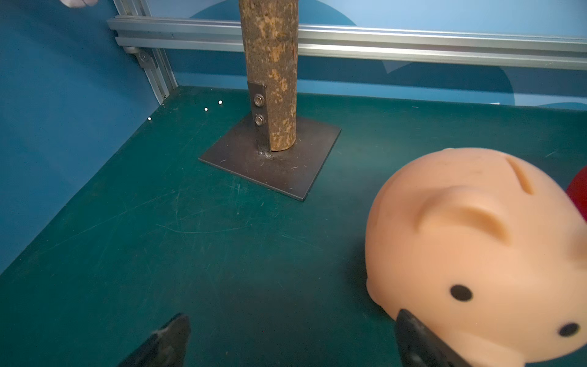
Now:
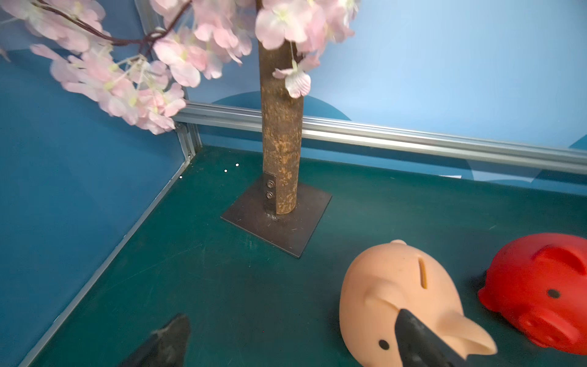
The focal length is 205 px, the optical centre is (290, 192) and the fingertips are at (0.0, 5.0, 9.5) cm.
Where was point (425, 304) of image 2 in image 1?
[540, 216]
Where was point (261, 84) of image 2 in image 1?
out of view
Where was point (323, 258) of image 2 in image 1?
[334, 199]
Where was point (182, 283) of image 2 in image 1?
[148, 237]
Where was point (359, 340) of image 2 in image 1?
[406, 291]
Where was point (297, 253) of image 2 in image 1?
[300, 195]
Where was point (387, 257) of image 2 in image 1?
[447, 161]
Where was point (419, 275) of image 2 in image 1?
[515, 176]
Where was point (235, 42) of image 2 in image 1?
out of view
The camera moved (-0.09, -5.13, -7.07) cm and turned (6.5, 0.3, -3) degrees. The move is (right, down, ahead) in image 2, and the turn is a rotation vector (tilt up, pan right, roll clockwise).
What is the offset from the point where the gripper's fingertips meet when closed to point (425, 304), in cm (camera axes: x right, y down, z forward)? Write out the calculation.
Same point in image 1: (540, 216)
Lens distortion: small
Without the rotation = (540, 216) rotated by (-6.5, -0.3, 3) degrees = (541, 253)
Disparity in x = 541 − 425 = 116 px
Pixels from centre = 541 − 290 = 251 px
Depth = (focal length × move right − pixels from centre × move ahead) ÷ disparity = (205 × (-0.09) − 251 × (-7.07)) ÷ 116 = (-18.45 − (-1774.57)) ÷ 116 = 1756.12 ÷ 116 = 15.1 cm
Right of the camera ≈ 10.0 cm
Down from the camera ≈ 7.7 cm
Offset = (right, down, depth) − fingertips = (10.0, 7.7, 15.1) − (0.0, 5.0, 9.5) = (10.0, 2.7, 5.6) cm
Between the fingers? no
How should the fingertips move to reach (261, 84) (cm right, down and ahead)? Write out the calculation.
Same point in image 1: out of view, so can't triangulate
Depth ≈ 20.2 cm
Right of the camera ≈ -2.8 cm
Down from the camera ≈ -10.0 cm
Offset = (right, down, depth) − fingertips = (-2.8, -10.0, 20.2) − (0.0, 5.0, 9.5) = (-2.8, -15.0, 10.7) cm
Between the fingers? no
